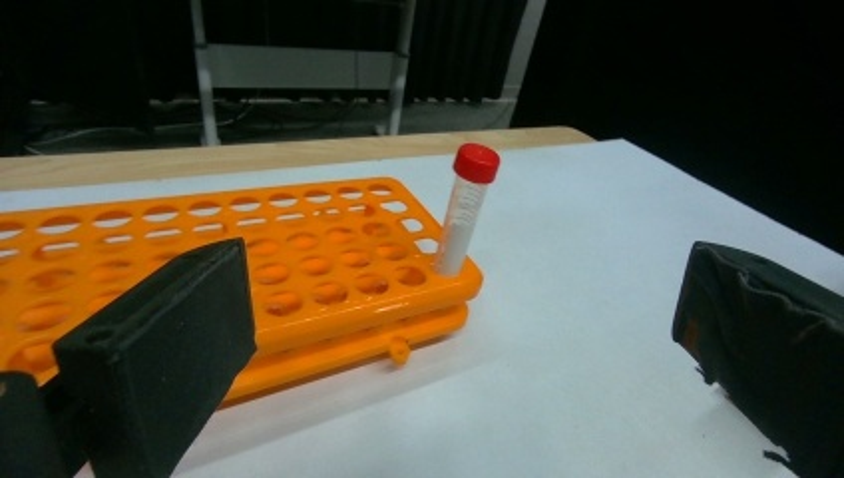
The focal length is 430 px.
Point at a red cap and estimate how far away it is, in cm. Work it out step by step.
Location: (476, 162)
Edge pixels: (456, 156), (497, 170)
Apparent size = sqrt((497 - 456)^2 + (170 - 156)^2) = 43 px
Actual size ≈ 2.0 cm
Depth = focal length * actual size / apparent size = 430 * 2.0 / 43 = 20.0 cm
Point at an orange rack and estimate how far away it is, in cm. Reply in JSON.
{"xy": [353, 301], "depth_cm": 21.1}
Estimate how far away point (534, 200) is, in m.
0.437
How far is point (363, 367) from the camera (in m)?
0.238
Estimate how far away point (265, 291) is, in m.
0.206
